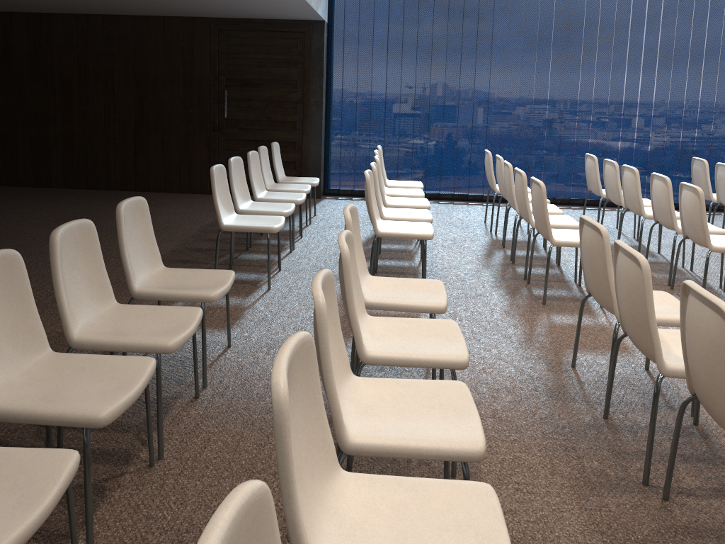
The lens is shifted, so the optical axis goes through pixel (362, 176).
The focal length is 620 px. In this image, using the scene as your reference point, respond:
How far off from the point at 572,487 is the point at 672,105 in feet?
24.2

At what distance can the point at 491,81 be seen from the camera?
28.3 ft

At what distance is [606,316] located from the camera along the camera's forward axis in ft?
14.2

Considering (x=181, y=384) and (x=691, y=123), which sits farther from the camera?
(x=691, y=123)

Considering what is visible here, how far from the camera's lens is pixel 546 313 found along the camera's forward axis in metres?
4.35

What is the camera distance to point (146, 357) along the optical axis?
2332mm

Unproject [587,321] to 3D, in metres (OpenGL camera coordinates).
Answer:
(1.53, -0.99, -4.21)

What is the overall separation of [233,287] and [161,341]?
2.23 metres

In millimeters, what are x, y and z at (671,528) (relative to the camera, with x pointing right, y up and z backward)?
(1087, -1240, -2183)

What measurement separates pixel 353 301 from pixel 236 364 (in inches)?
50.4

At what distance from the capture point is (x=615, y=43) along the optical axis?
27.7 feet

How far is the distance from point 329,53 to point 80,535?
23.8 feet

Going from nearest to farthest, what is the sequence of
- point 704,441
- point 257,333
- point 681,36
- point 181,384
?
point 704,441 < point 181,384 < point 257,333 < point 681,36

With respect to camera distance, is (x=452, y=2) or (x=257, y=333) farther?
(x=452, y=2)

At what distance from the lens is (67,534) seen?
6.76 feet

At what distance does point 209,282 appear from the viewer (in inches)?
131

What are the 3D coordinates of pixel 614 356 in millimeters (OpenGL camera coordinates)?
(1166, -834, -2867)

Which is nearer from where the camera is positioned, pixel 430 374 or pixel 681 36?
pixel 430 374

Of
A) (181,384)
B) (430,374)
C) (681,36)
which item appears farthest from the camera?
(681,36)

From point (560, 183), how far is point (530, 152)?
617 millimetres

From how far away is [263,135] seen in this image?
8.70 metres

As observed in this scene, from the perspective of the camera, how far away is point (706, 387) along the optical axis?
1978 millimetres

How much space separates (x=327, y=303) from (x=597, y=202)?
751 cm
